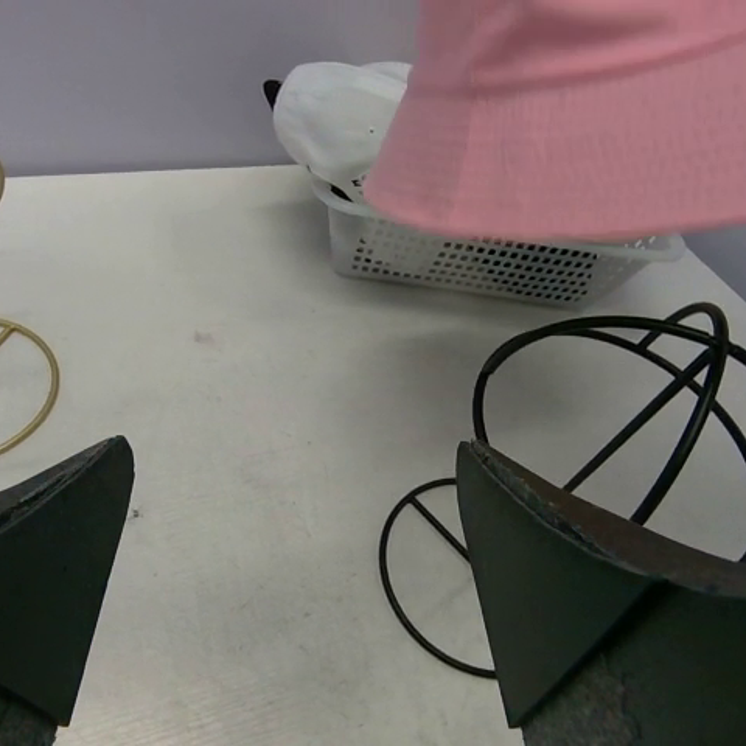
Q: From the camera's viewpoint, on which side of the white cap at (345,117) is the pink hat at (600,111) located: left or right?
A: Right
Q: If the gripper traveled in a straight line from the camera to each object, which trip would be shorter, the pink hat at (600,111) or the white cap at (345,117)?
A: The pink hat
Q: If the next step is backing off from the pink hat at (600,111), which way, left or right in the camera image, should the gripper head?
A: Left
Q: If a background remover erased everything farther away than the nearer of the white cap at (345,117) and the pink hat at (600,111), would the white cap at (345,117) be erased?
A: Yes
